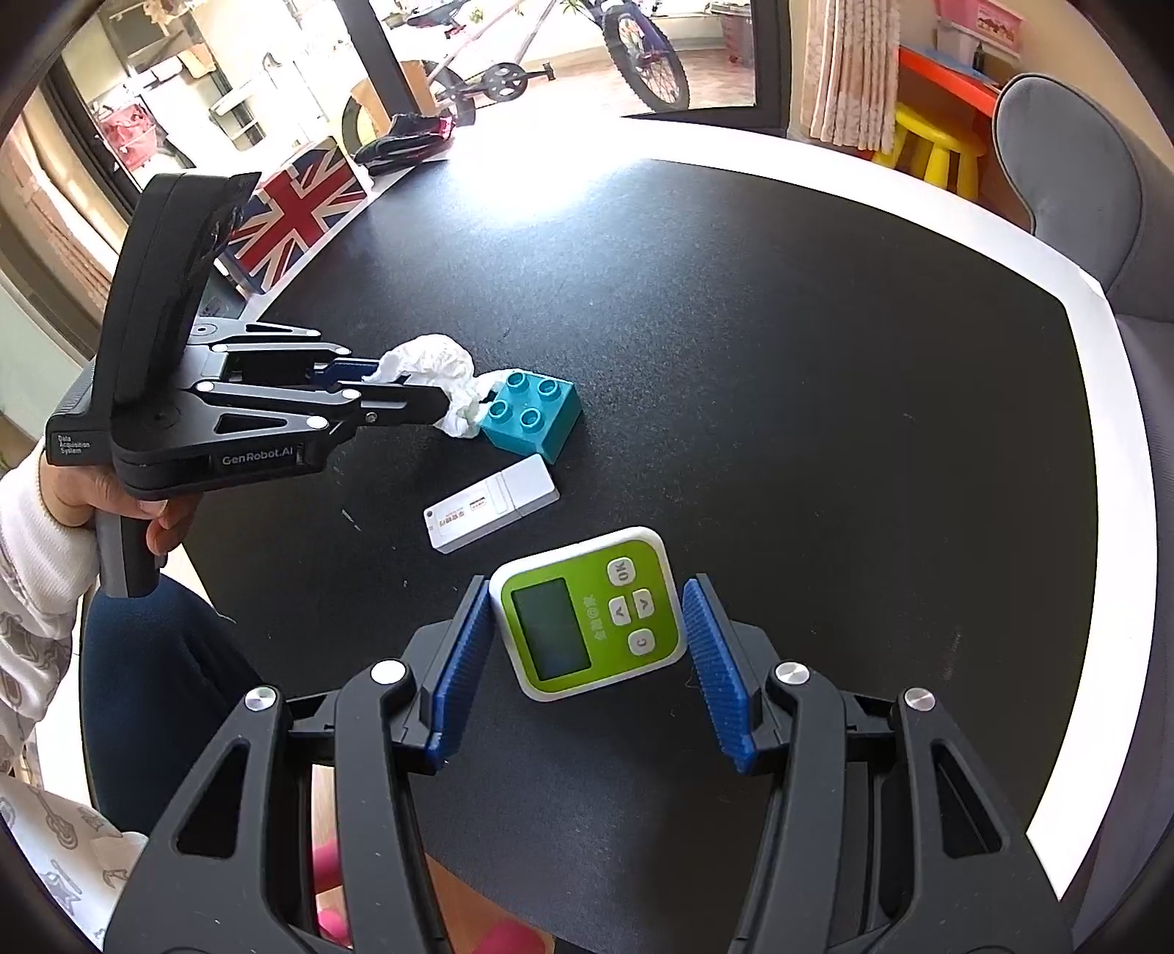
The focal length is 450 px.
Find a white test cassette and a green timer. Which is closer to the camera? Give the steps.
White test cassette: pixel (491, 511), depth ≈ 17.8 cm
Green timer: pixel (588, 613), depth ≈ 11.2 cm
Depths: 11.2 < 17.8
Closer to the camera: green timer
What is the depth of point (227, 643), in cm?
18.6
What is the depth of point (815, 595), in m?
0.146
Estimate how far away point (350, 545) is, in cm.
19.7
